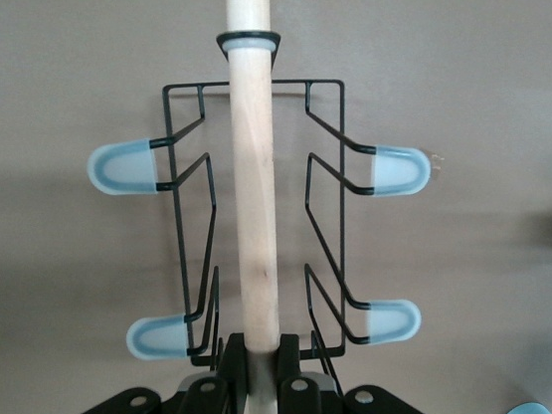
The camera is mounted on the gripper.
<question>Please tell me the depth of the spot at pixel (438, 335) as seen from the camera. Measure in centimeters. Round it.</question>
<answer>41</answer>
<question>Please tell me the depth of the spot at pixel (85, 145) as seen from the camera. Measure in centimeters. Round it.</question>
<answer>31</answer>
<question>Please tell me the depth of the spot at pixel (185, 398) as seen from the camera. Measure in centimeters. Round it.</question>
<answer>11</answer>
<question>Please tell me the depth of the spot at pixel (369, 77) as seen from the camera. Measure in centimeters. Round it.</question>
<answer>34</answer>
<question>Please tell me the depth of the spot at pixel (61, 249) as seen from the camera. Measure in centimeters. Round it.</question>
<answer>33</answer>
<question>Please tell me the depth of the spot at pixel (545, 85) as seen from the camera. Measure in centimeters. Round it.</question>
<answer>37</answer>
